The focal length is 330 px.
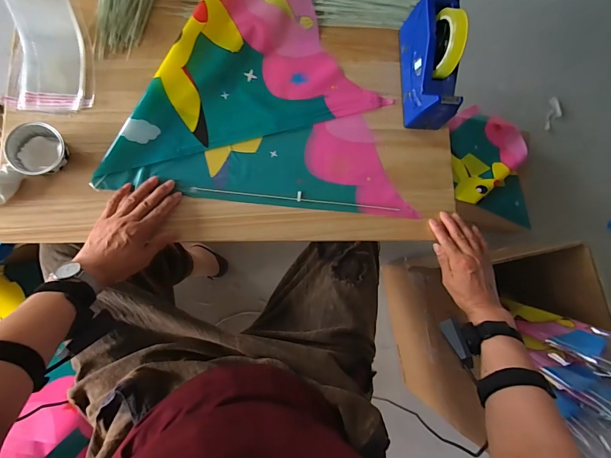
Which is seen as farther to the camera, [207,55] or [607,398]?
[607,398]

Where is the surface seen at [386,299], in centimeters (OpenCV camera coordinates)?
(27.6, 24.0, 115.2)

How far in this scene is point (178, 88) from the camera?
560 millimetres

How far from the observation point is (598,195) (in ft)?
4.558

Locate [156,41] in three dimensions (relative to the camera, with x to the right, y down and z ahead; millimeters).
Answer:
(-269, -336, 578)

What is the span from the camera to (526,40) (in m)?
1.277

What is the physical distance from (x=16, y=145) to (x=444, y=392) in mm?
1051

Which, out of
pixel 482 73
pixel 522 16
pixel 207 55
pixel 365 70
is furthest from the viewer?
pixel 482 73

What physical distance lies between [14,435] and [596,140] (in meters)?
2.019

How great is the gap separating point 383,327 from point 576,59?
3.880 feet

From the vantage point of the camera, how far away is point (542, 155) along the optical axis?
5.147 feet

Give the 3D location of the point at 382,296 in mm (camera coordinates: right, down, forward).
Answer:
(262, 232, 1160)

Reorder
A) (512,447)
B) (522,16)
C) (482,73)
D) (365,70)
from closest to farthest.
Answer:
1. (512,447)
2. (365,70)
3. (522,16)
4. (482,73)

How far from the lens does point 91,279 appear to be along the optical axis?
0.441 m

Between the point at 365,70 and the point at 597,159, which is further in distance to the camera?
the point at 597,159

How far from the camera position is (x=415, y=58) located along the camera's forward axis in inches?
23.27

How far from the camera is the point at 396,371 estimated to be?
113.9 centimetres

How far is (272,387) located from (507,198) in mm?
1134

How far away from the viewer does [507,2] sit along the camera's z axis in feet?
4.358

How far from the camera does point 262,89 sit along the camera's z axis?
0.596 m

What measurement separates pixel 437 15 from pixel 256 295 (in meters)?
0.875

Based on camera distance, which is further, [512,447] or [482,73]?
[482,73]

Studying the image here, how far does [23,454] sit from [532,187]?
82.58 inches
